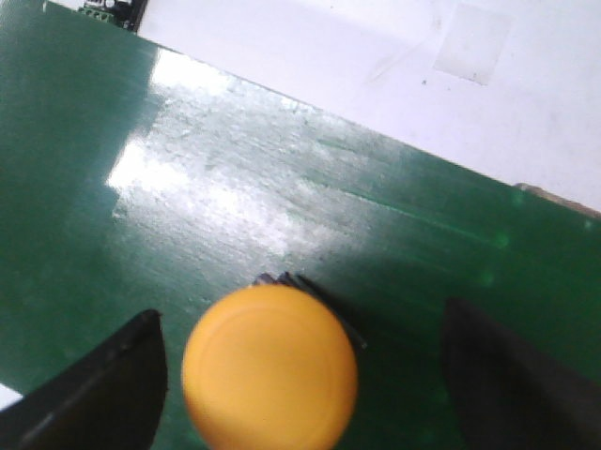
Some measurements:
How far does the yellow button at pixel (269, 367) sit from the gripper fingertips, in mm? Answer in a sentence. The Euclidean distance from the gripper fingertips to the yellow button at pixel (269, 367) is 20 millimeters.
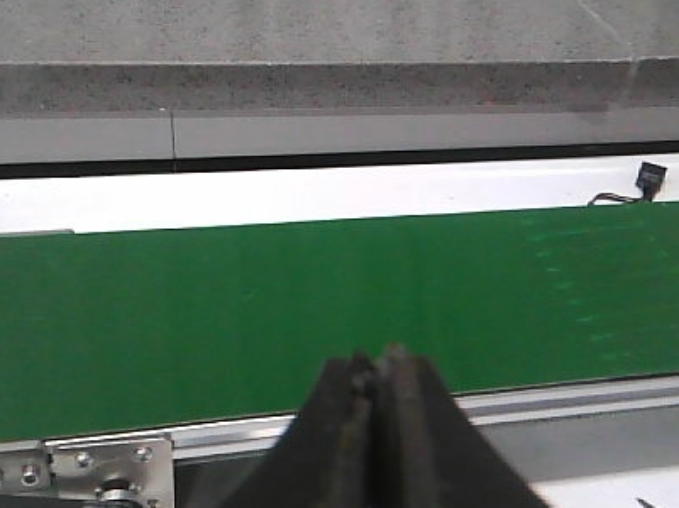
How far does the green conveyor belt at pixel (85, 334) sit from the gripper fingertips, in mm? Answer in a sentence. The Euclidean distance from the gripper fingertips to the green conveyor belt at pixel (85, 334) is 327 millimeters.
